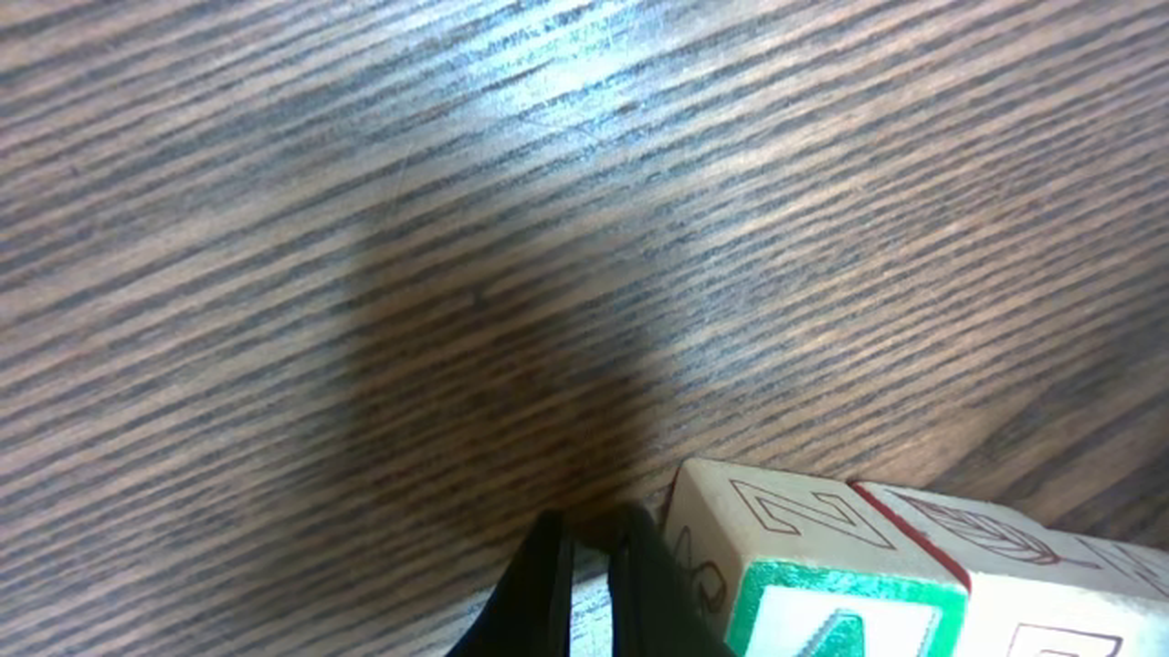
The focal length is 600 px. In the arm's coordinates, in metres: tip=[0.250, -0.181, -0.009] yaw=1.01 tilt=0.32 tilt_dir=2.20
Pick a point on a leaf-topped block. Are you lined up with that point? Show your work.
Leaf-topped block: pixel (1053, 603)
Spot straight below the gripper: (580, 533)
Offset right in the picture ~ 0.057 m
Offset up in the picture ~ 0.003 m
Picture right, in the arm's axes = (cos(yaw), sin(yaw)) = (cos(1.01), sin(1.01)) = (0.532, 0.847)
Picture up, in the arm's axes = (-sin(yaw), cos(yaw)) = (-0.847, 0.532)
Move = offset right * picture right + offset up * picture up = 0.057 * (0.532, 0.847) + 0.003 * (-0.847, 0.532) = (0.028, 0.050) m
New position = tip + move = (0.250, -0.181) + (0.028, 0.050) = (0.278, -0.131) m
Length of the move = sqrt(0.028**2 + 0.050**2) = 0.057 m
Lined up (within 0.02 m)? 0.057 >= 0.02, so no
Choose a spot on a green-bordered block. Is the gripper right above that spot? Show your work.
Green-bordered block: pixel (817, 584)
Spot straight below the gripper: (580, 533)
Offset right in the picture ~ 0.026 m
Offset up in the picture ~ 0.007 m, ignoring height (the point only appears below the landing spot because of the viewpoint)
Picture right, in the arm's axes = (cos(yaw), sin(yaw)) = (cos(1.01), sin(1.01)) = (0.532, 0.847)
Picture up, in the arm's axes = (-sin(yaw), cos(yaw)) = (-0.847, 0.532)
Move = offset right * picture right + offset up * picture up = 0.026 * (0.532, 0.847) + 0.007 * (-0.847, 0.532) = (0.008, 0.026) m
New position = tip + move = (0.250, -0.181) + (0.008, 0.026) = (0.258, -0.155) m
Length of the move = sqrt(0.008**2 + 0.026**2) = 0.027 m
Lined up (within 0.02 m)? 0.027 >= 0.02, so no
